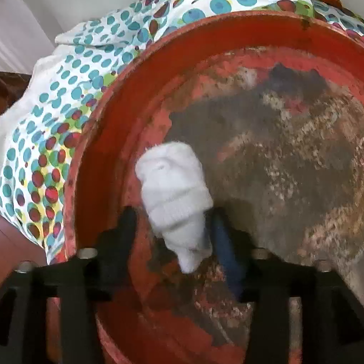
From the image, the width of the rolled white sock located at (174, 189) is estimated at 3.3 centimeters.
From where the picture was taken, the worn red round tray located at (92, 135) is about 13.3 centimeters away.
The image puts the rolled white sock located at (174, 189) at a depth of 10.4 centimeters.
